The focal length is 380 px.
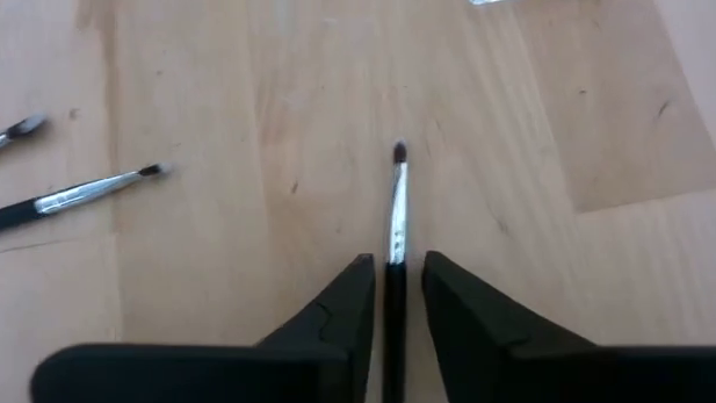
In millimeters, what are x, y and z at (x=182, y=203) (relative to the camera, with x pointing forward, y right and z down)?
(99, -46, 1)

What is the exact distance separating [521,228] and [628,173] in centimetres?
3.3

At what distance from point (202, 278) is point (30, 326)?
46 millimetres

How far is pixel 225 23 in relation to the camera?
0.344 ft

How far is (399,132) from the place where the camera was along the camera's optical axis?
0.334 feet

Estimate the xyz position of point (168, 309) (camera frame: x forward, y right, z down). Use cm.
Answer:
(9.7, -4.8, 2.8)

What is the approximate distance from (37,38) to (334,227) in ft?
0.317

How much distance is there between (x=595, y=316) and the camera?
9.6 cm

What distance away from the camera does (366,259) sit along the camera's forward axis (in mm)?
96

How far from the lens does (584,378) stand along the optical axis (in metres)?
0.041

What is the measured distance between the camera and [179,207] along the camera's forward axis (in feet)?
0.326

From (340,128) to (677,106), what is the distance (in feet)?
0.299

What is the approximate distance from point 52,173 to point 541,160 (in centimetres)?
13.0

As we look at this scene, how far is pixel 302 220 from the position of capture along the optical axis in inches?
3.83

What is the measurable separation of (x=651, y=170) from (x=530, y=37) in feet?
0.157

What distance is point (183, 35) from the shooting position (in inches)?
4.11

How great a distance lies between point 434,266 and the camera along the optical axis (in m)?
0.093

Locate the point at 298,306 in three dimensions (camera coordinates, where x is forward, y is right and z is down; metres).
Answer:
(0.095, -0.015, 0.026)
